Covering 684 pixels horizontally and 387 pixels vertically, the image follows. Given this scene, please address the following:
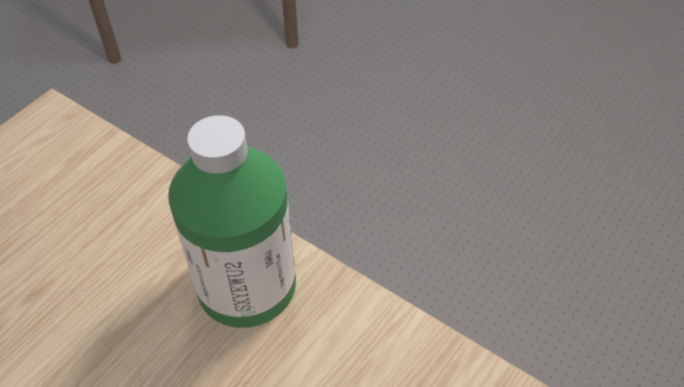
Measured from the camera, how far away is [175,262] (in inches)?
20.62

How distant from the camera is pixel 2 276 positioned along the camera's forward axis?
518mm

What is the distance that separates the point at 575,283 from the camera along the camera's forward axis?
49.32 inches

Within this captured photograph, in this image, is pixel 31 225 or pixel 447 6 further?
pixel 447 6

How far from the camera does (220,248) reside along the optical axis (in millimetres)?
420

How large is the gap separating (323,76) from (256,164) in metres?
1.179

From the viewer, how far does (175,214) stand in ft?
1.378

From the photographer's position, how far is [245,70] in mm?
1585

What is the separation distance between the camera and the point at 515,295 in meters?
1.239

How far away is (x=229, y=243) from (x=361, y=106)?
3.687ft

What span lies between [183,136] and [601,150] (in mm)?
804

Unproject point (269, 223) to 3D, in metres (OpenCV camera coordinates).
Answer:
(-0.040, 0.017, 0.421)

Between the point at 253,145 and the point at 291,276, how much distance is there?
0.985 meters

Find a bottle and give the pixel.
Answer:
(234, 226)

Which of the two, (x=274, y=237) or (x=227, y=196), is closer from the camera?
(x=227, y=196)

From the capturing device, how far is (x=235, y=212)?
1.340 feet

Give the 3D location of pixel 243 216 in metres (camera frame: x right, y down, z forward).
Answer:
(-0.054, 0.013, 0.410)

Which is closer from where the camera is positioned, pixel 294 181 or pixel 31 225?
pixel 31 225
